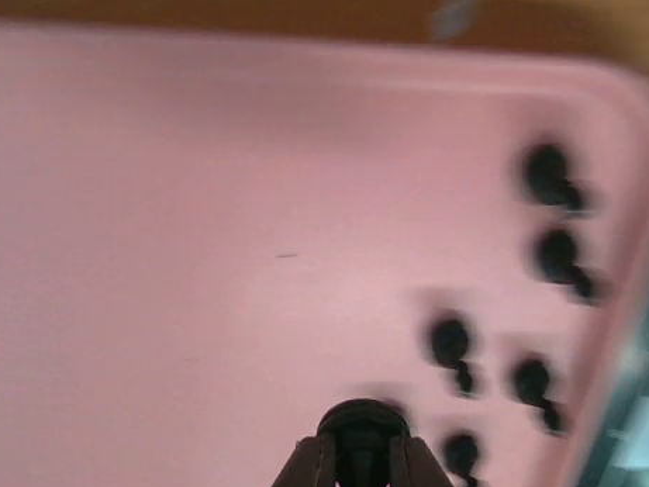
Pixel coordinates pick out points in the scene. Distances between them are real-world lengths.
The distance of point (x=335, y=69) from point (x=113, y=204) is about 63 mm.
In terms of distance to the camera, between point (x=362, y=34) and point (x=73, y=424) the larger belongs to point (x=73, y=424).
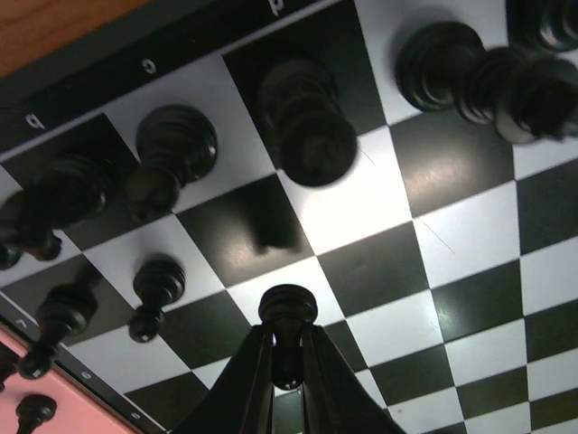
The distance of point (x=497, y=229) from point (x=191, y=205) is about 94 mm.
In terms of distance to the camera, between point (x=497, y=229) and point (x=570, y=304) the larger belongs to point (x=570, y=304).
